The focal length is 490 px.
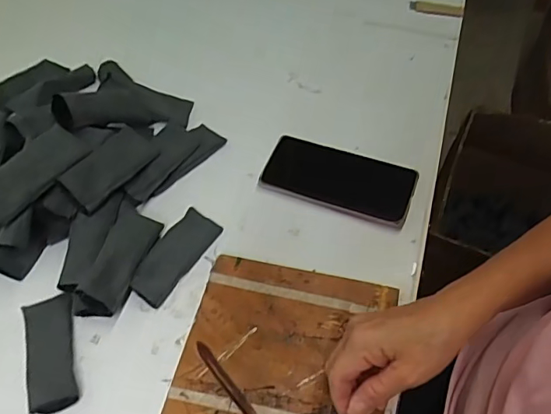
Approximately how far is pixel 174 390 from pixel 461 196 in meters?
0.86

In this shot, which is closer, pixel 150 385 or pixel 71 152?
pixel 150 385

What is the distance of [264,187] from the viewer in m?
0.53

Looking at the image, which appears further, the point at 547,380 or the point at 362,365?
the point at 362,365

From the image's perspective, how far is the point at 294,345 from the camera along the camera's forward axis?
423 mm

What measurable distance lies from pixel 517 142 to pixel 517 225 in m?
0.23

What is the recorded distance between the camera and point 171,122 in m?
0.58

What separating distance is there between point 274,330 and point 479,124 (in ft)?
2.27

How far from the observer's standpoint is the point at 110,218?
47.2 centimetres

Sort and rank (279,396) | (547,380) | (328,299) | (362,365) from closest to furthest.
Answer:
(547,380)
(362,365)
(279,396)
(328,299)

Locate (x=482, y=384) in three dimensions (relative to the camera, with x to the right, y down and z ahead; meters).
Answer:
(0.168, 0.144, 0.378)

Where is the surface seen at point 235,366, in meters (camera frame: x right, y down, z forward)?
(-0.034, 0.135, 0.412)

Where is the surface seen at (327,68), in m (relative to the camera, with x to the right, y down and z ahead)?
(0.080, -0.210, 0.753)

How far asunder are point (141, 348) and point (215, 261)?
0.10m

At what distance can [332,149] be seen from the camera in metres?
0.55

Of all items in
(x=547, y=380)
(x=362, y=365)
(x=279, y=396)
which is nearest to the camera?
(x=547, y=380)

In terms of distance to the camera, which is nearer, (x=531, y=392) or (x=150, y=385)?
(x=531, y=392)

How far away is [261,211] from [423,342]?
24.3 cm

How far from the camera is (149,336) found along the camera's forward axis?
45.1 cm

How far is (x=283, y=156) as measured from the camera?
0.55 meters

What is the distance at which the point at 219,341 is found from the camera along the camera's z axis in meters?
0.43

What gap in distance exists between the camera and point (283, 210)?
1.700 ft

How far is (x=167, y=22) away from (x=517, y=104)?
1.23m
